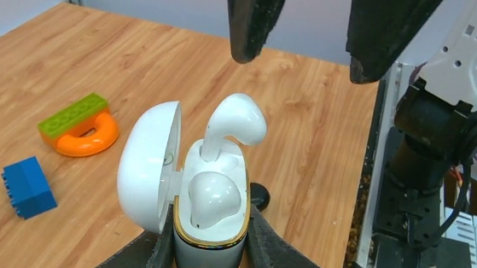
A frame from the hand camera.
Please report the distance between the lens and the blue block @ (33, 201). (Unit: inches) 16.2 in
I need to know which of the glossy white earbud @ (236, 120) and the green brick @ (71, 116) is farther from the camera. The green brick
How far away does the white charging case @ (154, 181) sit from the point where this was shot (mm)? 99 mm
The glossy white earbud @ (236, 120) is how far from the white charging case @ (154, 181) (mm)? 35 mm
